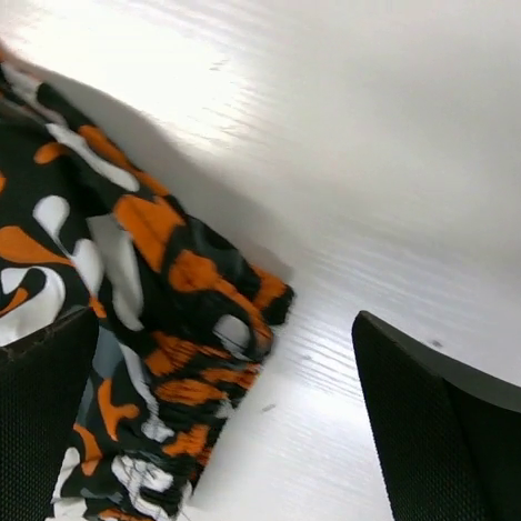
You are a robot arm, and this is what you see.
**How far is the fingertip position from the fabric near (17, 221) in inches? Reply in plain English.**
The gap from the gripper tips to the fabric near (17, 221) is around 3.6 in.

